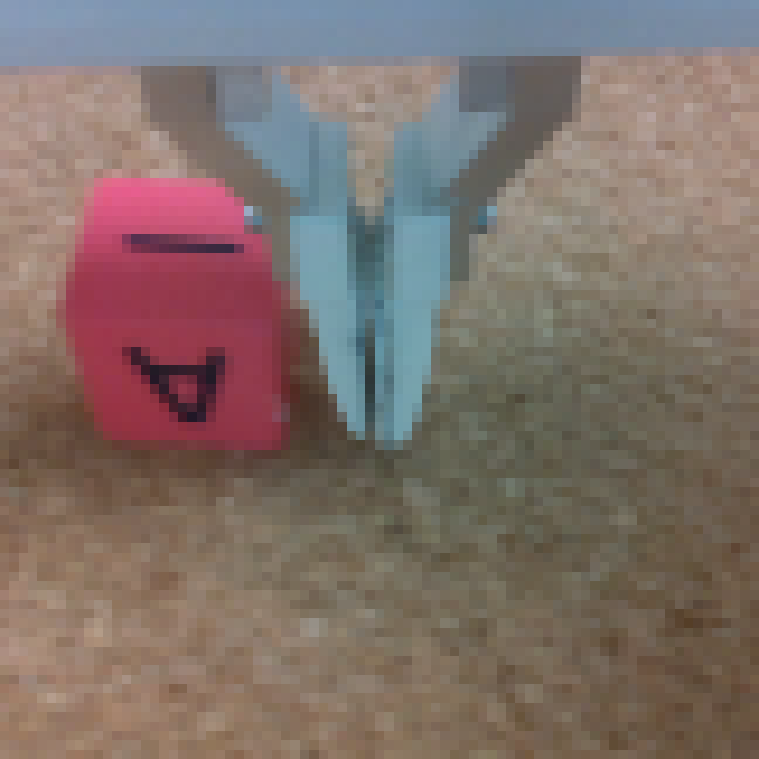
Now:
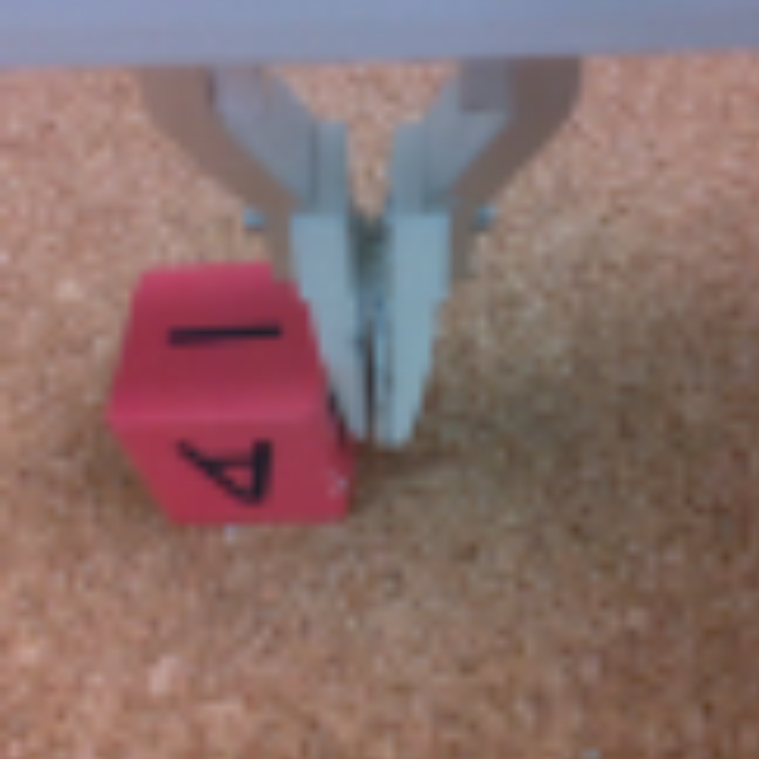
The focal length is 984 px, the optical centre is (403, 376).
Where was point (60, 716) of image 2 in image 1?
out of view
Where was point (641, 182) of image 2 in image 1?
[2, 117]
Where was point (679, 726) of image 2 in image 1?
out of view
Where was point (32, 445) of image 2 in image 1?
out of view
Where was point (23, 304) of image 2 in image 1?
out of view
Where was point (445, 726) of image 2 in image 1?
out of view
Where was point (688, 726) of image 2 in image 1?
out of view
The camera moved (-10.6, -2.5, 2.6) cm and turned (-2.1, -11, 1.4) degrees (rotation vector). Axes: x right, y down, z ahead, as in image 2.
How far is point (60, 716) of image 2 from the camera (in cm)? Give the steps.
In image 1: out of view, so can't triangulate
Estimated depth ≈ 16.6 cm
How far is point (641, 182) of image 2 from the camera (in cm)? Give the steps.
In image 1: (2, 117)
Lens distortion: small
Without the rotation = (2, 117) rotated by (2.1, 11, -1.4) degrees = (200, 101)
Parallax in x = 200 − 641 = -441 px
Pixels from centre = 200 − 403 = -203 px
Depth = (focal length × move right − pixels from centre × move ahead) / parallax = (984 × (-10.6) − (-203) × 2.6) / (-441) = (-10430.4 − (-527.8)) / (-441) = -9902.6 / (-441) = 22.5 cm
